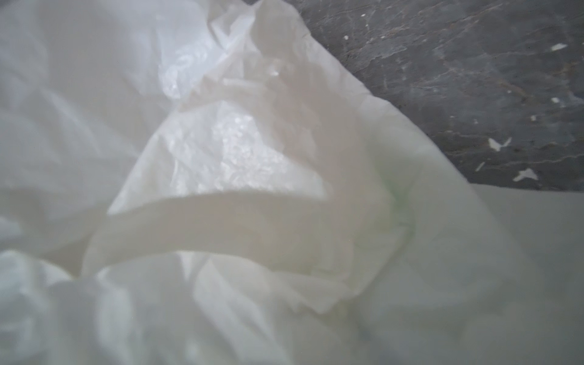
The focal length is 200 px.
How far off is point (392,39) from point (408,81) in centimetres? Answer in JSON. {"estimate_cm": 4.7}
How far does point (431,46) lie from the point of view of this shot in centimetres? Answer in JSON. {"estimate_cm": 17.8}
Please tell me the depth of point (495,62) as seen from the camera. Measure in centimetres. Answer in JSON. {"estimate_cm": 15.6}
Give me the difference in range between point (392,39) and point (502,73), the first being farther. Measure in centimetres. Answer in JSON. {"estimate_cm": 4.2}
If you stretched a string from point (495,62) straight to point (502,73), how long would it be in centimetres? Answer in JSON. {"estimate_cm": 1.0}
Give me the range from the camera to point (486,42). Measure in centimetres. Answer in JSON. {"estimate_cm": 16.2}
